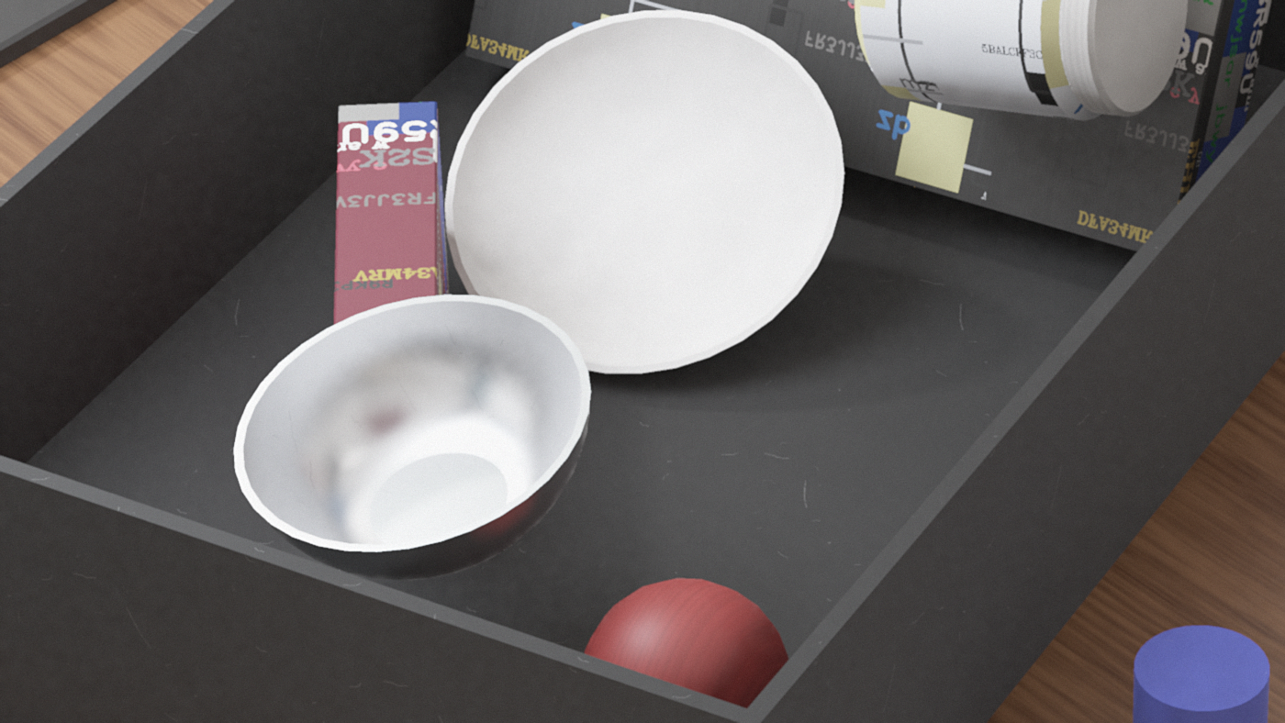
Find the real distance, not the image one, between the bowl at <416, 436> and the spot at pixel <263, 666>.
0.4 feet
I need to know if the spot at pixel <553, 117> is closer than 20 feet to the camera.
yes
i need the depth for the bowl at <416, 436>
6.8 feet
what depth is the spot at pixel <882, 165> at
7.5 feet
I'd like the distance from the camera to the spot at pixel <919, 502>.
7.0 feet
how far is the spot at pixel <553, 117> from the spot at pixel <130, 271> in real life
0.6 feet
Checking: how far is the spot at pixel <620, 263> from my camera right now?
7.4 feet
